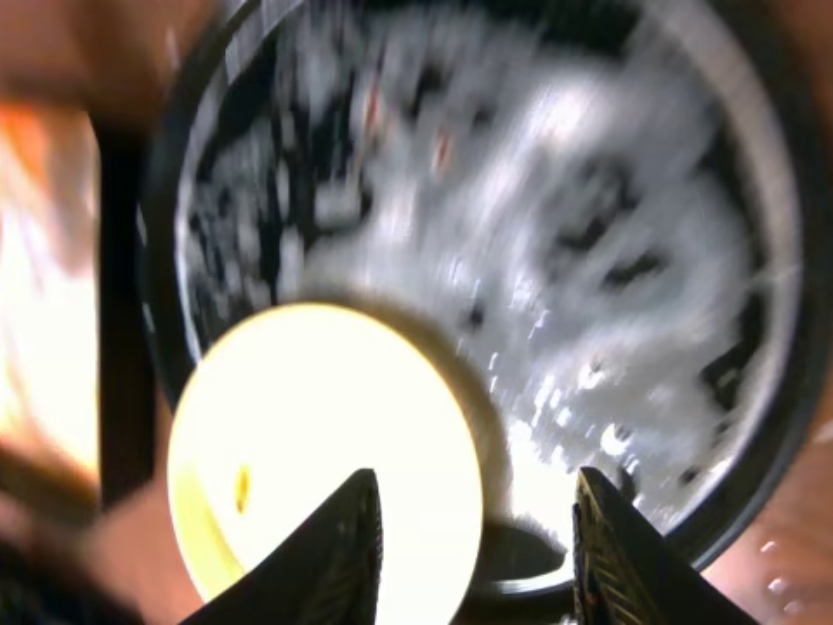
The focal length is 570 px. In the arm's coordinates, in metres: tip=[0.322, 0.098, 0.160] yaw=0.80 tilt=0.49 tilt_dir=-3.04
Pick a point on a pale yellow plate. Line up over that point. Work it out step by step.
Pale yellow plate: pixel (320, 400)
Going straight down, the gripper lands at: (614, 348)
Error right in the image ~ -0.155 m
Error up in the image ~ -0.041 m
Image right, in the arm's axes = (cos(yaw), sin(yaw)) = (cos(0.80), sin(0.80)) = (0.697, 0.717)
Image up, in the arm's axes = (-sin(yaw), cos(yaw)) = (-0.717, 0.697)
Move = error right * image right + error up * image up = -0.155 * (0.697, 0.717) + (-0.041) * (-0.717, 0.697) = (-0.079, -0.140) m
New position = tip + move = (0.322, 0.098) + (-0.079, -0.140) = (0.243, -0.042) m
Length of the move = sqrt((-0.079)**2 + (-0.140)**2) = 0.161 m
Lined up before moving (within 0.02 m)? 0.161 >= 0.02, so no
